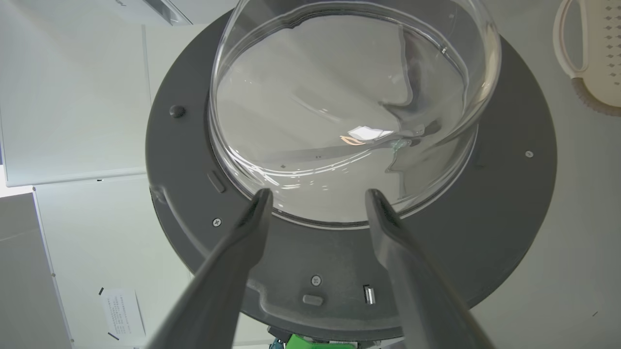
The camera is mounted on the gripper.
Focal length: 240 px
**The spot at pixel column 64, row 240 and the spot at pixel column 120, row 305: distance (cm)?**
18.0 centimetres

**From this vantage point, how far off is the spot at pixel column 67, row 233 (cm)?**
47.1 centimetres

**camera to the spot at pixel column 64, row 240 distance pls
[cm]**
47.1 centimetres

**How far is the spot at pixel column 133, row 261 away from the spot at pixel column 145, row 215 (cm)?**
9.1 centimetres

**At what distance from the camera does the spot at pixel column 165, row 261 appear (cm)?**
45.9 centimetres

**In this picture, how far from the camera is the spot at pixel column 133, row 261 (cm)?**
45.6 centimetres

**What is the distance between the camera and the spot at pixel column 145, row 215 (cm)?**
46.7 centimetres

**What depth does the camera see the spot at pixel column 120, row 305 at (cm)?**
45.5 centimetres

